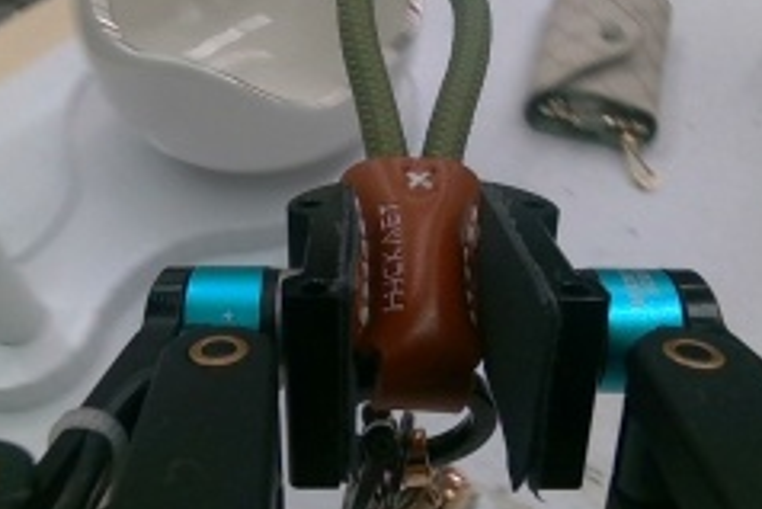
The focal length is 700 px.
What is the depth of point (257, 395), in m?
0.066
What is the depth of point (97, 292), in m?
0.265
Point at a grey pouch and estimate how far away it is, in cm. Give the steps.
Position in the image: (603, 49)
Opposite edges: (536, 61), (658, 87)
Apparent span = √((658 − 536)² + (87 − 61)²) = 125 px
Physical span ≈ 5.8 cm
Distance from the camera = focal length × physical span ÷ apparent span = 700 × 5.8 ÷ 125 = 32.5 cm
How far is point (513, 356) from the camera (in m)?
0.085
